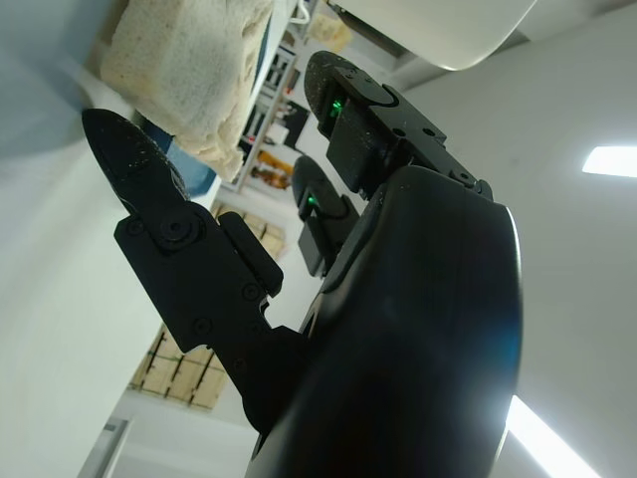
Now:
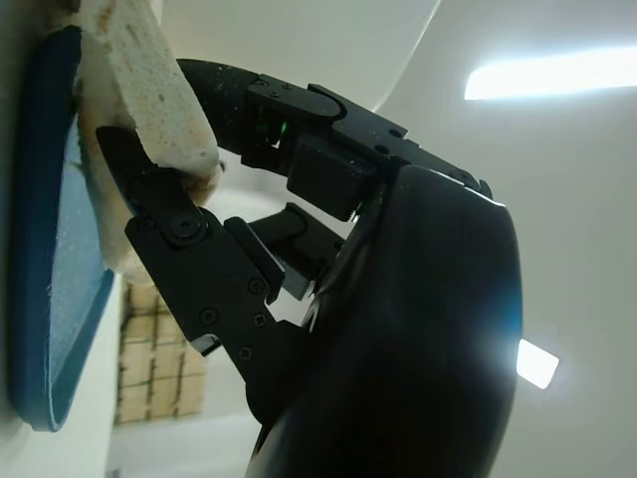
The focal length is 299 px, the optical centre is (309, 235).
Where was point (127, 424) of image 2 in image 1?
[147, 393]
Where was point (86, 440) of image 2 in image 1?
[134, 319]
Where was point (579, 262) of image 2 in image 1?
out of view
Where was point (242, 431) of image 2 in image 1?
[243, 446]
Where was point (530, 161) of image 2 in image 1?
out of view
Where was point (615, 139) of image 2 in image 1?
out of view
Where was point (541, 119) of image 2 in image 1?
out of view
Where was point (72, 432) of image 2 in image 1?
[134, 286]
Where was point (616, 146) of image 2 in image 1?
out of view
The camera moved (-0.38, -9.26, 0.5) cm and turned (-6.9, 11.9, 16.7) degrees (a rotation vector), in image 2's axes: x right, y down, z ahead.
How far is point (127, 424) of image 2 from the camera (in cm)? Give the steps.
In image 1: (147, 393)
Lens distortion: small
Without the rotation = (147, 393) rotated by (6.9, -11.9, -16.7) degrees = (125, 416)
Parallax in y = 416 − 424 = -8 px, too small to triangulate
Depth by eye ≈ 279.9 cm
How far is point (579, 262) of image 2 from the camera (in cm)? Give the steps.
In image 1: out of view, so can't triangulate
Depth by eye ≈ 150.8 cm
